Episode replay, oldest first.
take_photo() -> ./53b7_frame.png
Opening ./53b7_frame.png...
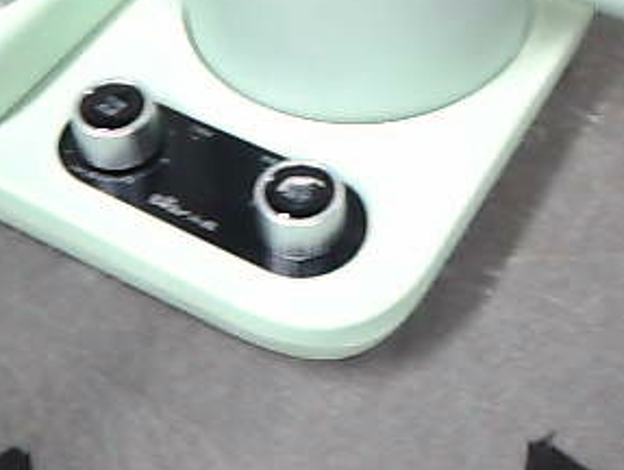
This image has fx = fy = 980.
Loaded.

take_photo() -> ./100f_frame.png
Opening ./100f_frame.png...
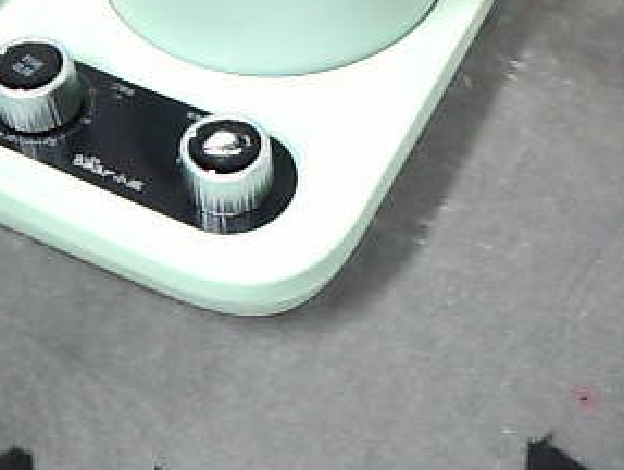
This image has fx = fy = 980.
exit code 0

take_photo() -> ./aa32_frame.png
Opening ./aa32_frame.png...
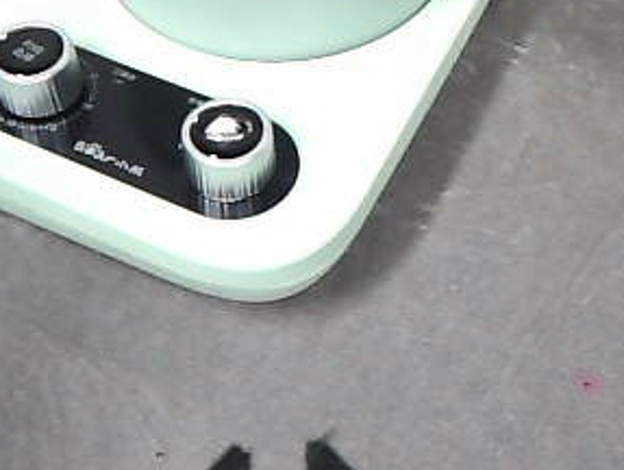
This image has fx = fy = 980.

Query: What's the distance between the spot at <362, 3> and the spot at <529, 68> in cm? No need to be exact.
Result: 12 cm.
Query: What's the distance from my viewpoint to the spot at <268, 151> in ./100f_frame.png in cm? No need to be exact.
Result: 35 cm.
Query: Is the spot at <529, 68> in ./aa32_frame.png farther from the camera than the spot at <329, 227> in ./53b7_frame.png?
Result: Yes.
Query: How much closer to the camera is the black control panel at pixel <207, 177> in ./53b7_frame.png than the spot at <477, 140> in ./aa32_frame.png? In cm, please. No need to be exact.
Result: 6 cm.
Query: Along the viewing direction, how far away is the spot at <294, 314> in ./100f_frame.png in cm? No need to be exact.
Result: 39 cm.
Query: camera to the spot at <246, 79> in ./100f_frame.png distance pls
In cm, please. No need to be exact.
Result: 39 cm.
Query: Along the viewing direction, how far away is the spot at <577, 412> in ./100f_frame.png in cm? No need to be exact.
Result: 37 cm.
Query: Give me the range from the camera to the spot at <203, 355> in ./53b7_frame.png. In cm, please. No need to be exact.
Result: 40 cm.
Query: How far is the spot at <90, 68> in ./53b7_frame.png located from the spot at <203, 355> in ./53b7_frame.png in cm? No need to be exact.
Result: 13 cm.
